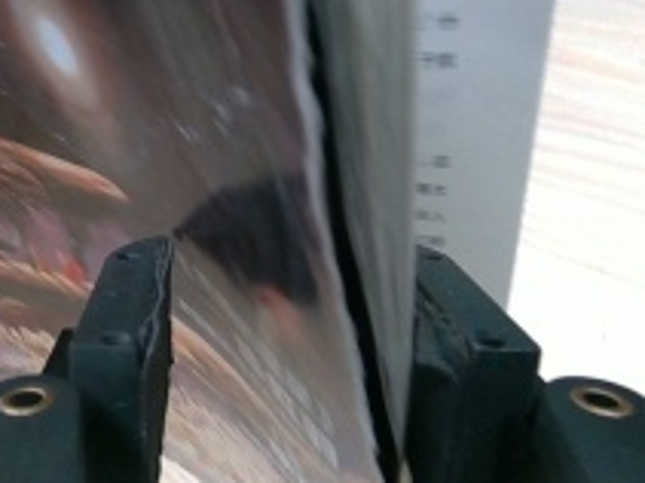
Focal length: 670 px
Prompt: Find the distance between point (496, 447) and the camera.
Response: 7.8cm

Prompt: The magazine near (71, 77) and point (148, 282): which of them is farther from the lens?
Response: the magazine near (71, 77)

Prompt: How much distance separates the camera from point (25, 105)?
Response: 12.1cm

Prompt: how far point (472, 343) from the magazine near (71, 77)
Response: 8.0cm

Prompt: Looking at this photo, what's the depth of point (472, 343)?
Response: 7.5cm

